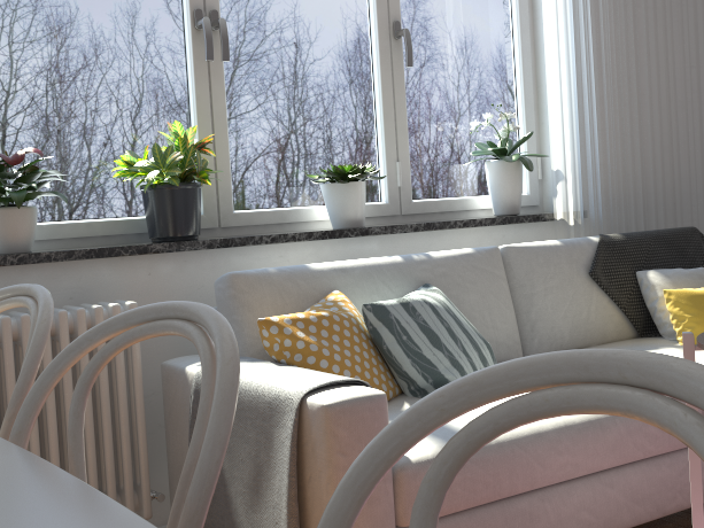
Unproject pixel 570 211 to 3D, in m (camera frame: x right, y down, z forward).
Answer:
(0.86, -0.21, 3.98)

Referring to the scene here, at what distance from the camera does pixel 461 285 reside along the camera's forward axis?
10.9ft

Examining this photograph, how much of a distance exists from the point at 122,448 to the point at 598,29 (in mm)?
2487

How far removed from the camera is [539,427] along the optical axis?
2.54m

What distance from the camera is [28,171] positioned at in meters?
3.10

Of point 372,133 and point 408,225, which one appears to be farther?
point 372,133

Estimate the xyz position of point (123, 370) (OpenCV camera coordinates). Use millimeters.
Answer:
(-639, 297, 2900)

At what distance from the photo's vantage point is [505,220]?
3.88 meters

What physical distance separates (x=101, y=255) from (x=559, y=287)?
1.55m

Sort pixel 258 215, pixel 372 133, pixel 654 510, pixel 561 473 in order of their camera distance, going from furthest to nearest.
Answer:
pixel 372 133 → pixel 258 215 → pixel 654 510 → pixel 561 473

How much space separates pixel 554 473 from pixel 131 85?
73.7 inches

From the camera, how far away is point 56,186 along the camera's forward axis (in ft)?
10.7

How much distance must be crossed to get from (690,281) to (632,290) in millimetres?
212

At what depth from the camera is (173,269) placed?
3209 mm

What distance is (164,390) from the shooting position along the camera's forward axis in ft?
9.79

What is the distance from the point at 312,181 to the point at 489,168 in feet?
2.51

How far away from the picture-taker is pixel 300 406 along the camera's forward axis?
7.50 ft

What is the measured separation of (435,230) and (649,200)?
3.66ft

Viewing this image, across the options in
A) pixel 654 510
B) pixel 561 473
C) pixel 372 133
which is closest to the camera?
pixel 561 473

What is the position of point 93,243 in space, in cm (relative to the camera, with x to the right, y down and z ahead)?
(-82, -7, 330)

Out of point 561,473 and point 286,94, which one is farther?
point 286,94

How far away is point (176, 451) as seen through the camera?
2938 millimetres

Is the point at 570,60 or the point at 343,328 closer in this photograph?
the point at 343,328
